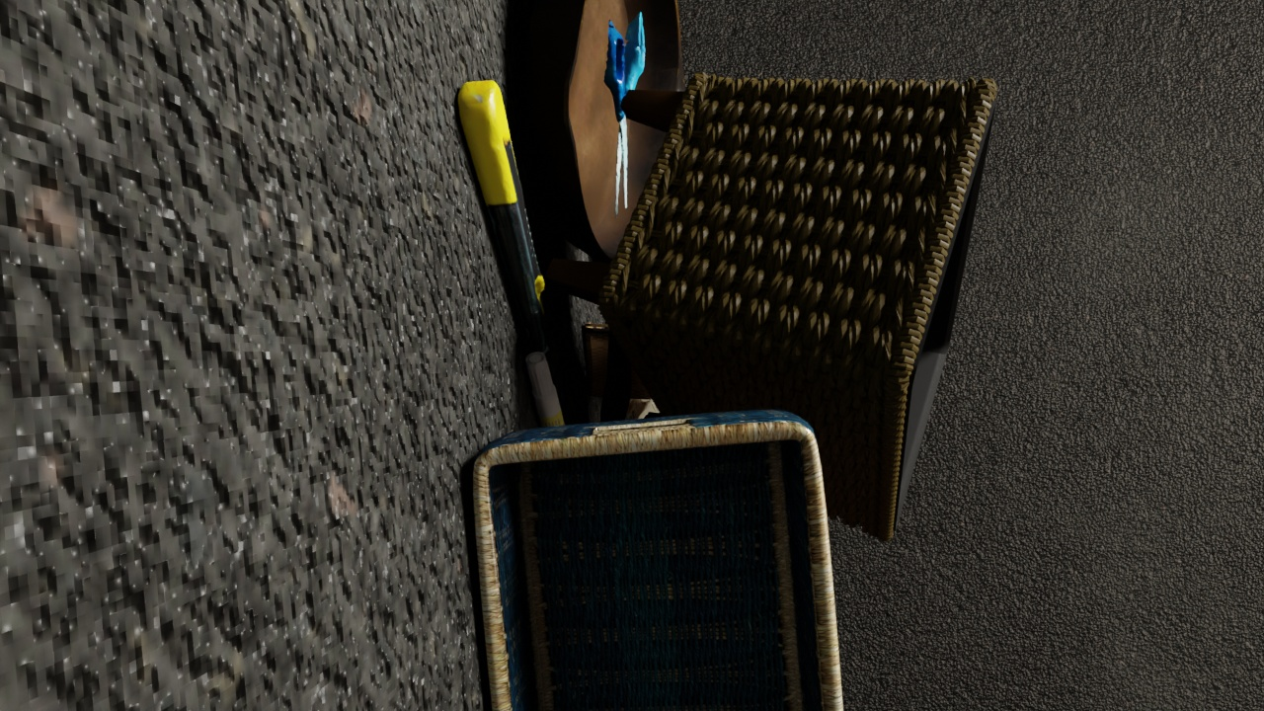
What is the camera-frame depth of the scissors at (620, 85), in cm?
56.3
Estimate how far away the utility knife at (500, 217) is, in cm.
47.1
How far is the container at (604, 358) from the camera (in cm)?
77.4
